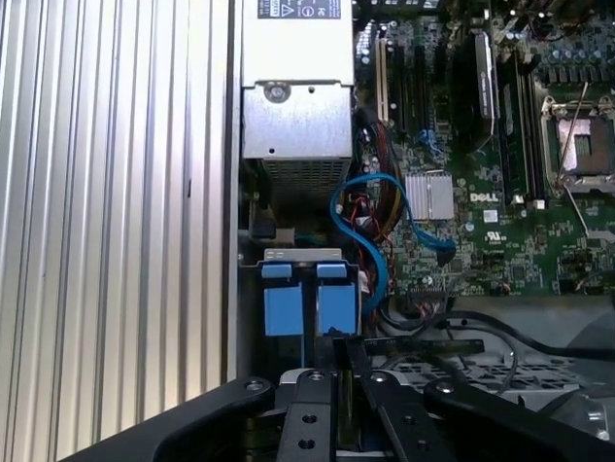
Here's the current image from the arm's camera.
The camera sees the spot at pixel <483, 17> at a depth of 0.318 m.
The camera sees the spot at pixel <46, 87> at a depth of 0.392 m.
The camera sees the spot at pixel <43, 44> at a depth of 0.400 m.
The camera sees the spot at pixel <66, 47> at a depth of 0.400 m.
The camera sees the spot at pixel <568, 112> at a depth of 0.372 m.
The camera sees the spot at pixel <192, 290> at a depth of 0.363 m.
